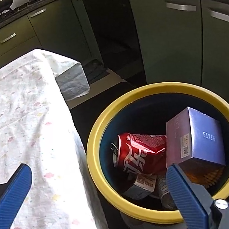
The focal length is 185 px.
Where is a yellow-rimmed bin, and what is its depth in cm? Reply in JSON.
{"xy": [166, 152], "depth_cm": 26.2}
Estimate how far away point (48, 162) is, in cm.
20.8
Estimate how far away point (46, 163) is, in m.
0.208
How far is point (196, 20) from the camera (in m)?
0.471
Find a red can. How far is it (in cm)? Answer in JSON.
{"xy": [140, 155], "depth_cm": 27.0}
